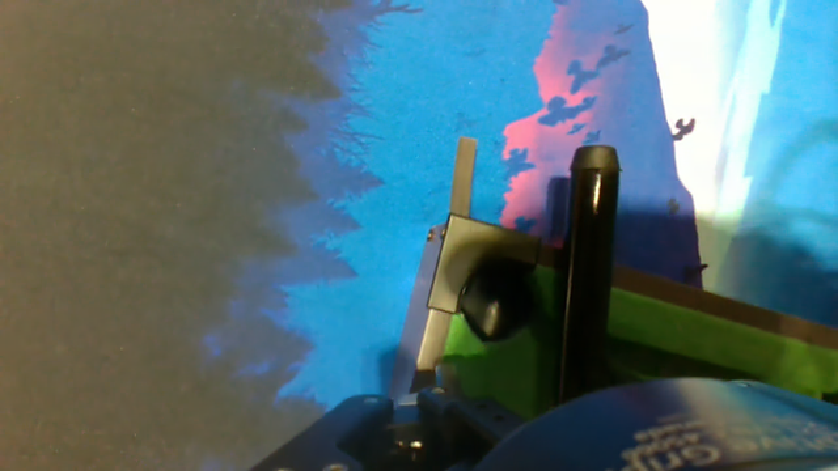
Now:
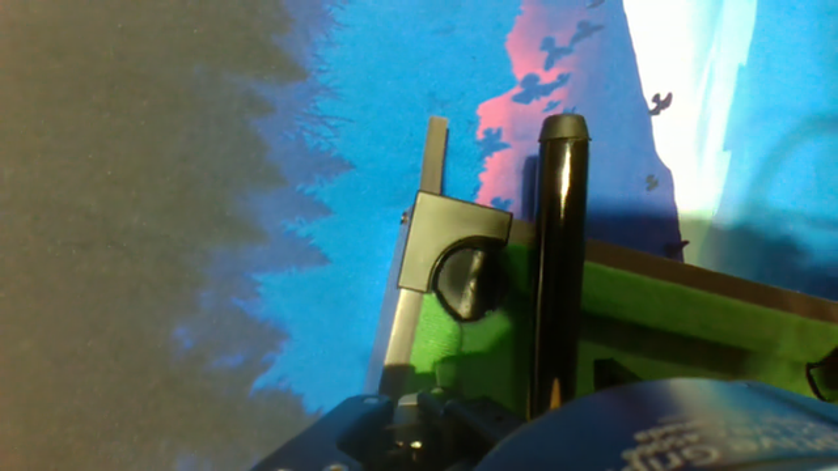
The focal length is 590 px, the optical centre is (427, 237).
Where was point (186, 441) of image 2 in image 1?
[212, 447]
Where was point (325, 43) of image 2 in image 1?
[359, 63]
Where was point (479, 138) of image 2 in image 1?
[505, 157]
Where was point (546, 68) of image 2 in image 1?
[572, 92]
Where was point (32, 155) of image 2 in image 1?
[71, 163]
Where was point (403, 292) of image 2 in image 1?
[432, 312]
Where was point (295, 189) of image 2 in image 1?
[324, 203]
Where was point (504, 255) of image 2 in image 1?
[532, 279]
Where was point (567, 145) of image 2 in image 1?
[598, 176]
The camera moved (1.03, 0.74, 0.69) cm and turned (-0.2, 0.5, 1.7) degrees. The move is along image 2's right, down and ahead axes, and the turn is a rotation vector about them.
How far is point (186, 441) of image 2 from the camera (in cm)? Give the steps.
Same point in image 1: (212, 447)
Lens distortion: small
Without the rotation = (212, 447) rotated by (0.2, -0.5, -1.7) degrees = (213, 452)
Parallax in x = 213 − 186 = 27 px
Pixels from centre = 213 − 427 = -214 px
Depth = (focal length × move right − pixels from centre × move ahead) / parallax = (590 × 1.03 − (-214) × 0.69) / 27 = (607.7 − (-147.66)) / 27 = 755.36 / 27 = 28.0 cm
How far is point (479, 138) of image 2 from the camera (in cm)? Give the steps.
Same point in image 1: (505, 157)
Lens distortion: small
Without the rotation = (505, 157) rotated by (0.2, -0.5, -1.7) degrees = (497, 153)
Parallax in x = 497 − 479 = 18 px
Pixels from centre = 497 − 427 = 70 px
Depth = (focal length × move right − pixels from centre × move ahead) / parallax = (590 × 1.03 − 70 × 0.69) / 18 = (607.7 − 48.3) / 18 = 559.4 / 18 = 31.1 cm
